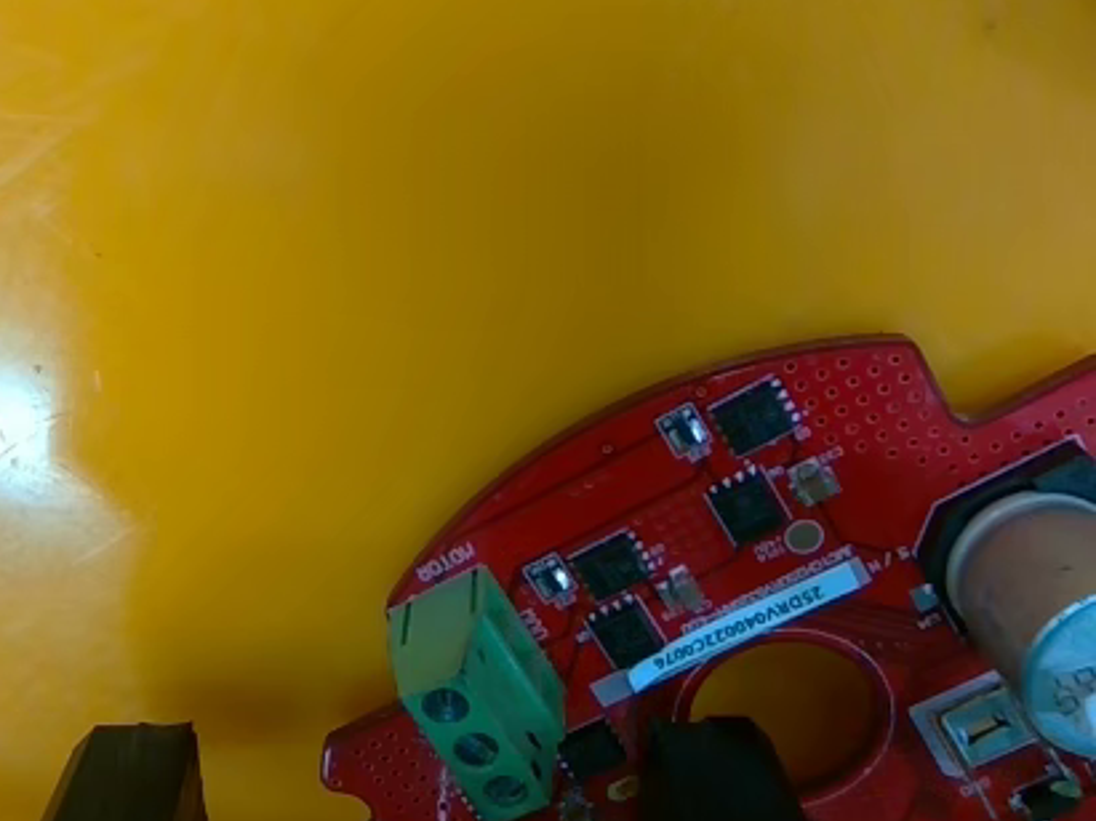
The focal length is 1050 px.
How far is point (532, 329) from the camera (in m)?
0.091
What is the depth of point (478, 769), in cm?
9.6
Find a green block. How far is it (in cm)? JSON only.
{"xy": [473, 694], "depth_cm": 9.1}
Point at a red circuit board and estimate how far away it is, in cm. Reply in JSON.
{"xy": [724, 603], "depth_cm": 9.8}
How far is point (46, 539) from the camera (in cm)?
10.0
